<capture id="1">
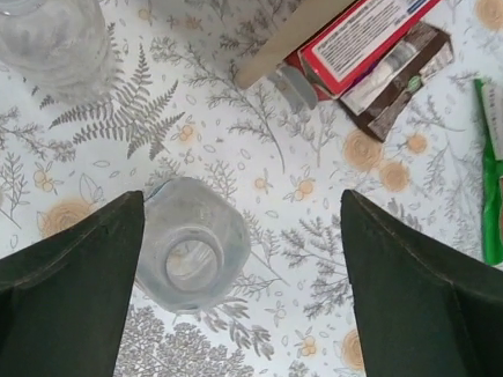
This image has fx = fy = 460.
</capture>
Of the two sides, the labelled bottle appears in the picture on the left.
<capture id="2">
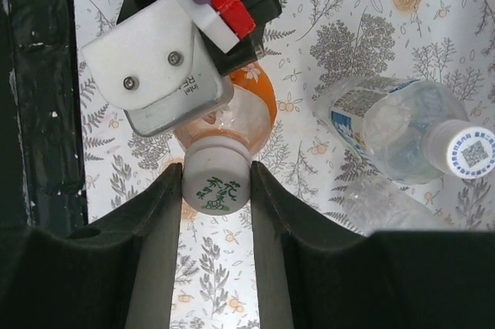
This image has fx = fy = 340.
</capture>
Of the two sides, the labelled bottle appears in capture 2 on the right.
